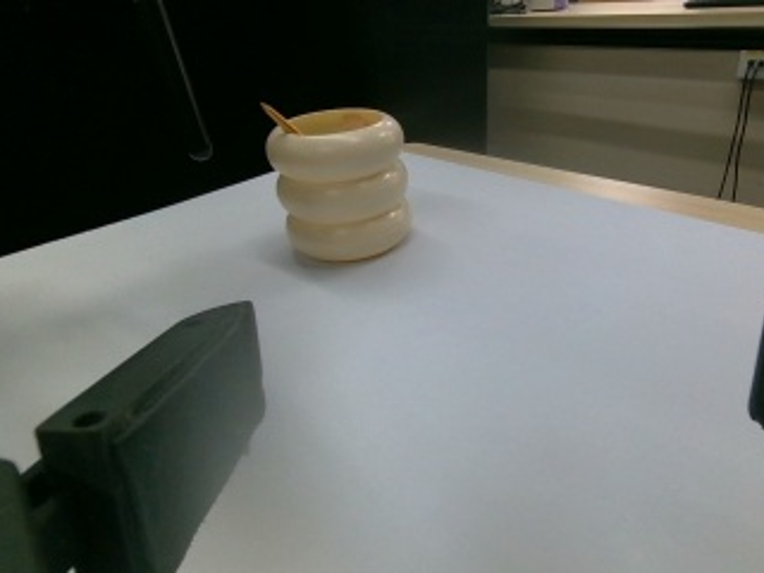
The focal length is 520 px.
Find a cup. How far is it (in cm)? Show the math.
Location: (335, 161)
Edges: (278, 192), (406, 177)
Size in pixels = √((406 − 278)² + (192 − 177)²) = 129 px
Real size ≈ 9.6 cm
Depth = focal length × real size / size in pixels = 520 × 9.6 / 129 = 38.7 cm
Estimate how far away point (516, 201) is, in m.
0.490
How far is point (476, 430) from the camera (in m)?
0.250
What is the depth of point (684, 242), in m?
0.400
